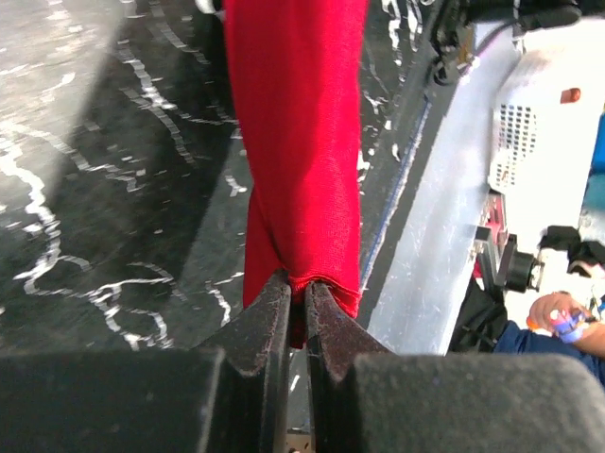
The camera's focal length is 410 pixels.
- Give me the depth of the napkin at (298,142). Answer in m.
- 0.136 m
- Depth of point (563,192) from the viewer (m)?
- 2.136 m
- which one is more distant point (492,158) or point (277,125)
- point (492,158)
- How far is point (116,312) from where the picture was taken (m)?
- 0.184 m
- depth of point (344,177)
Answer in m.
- 0.138 m
